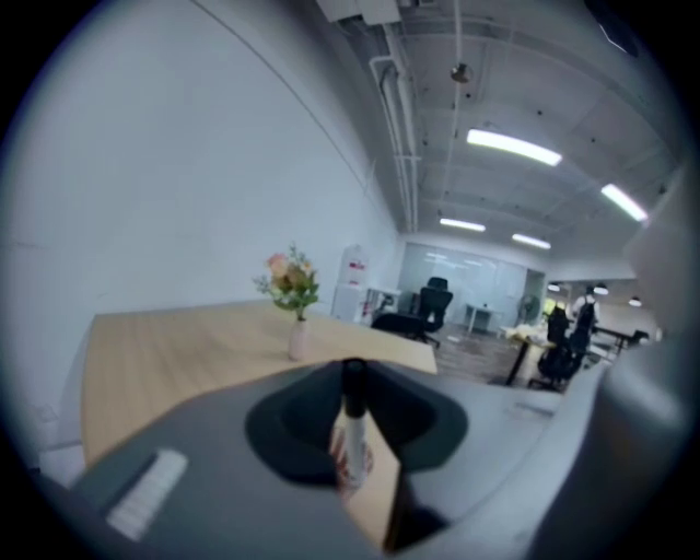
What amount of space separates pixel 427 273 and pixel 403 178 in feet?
10.528

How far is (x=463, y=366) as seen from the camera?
6.638 ft

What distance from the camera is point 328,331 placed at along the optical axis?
2.341 ft

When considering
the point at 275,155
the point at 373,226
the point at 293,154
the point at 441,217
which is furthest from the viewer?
the point at 441,217

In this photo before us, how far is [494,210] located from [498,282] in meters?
2.141

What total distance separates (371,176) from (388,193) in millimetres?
1275

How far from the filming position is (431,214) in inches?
190.80

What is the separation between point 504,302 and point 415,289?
9.455 ft

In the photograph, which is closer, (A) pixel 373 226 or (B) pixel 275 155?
(B) pixel 275 155

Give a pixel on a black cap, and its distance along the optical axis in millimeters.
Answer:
(353, 400), 98 millimeters

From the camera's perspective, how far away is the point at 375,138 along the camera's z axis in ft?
6.947

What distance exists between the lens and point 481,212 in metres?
3.946

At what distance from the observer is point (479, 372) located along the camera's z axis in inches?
73.62

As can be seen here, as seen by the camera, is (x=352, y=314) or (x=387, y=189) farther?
(x=387, y=189)

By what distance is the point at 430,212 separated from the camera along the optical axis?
485.5cm

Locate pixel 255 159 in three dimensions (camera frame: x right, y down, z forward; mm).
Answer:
(-509, -649, 686)

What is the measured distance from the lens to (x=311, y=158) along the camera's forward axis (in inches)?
41.86

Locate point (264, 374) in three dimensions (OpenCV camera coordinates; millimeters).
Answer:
(-216, 232, 351)
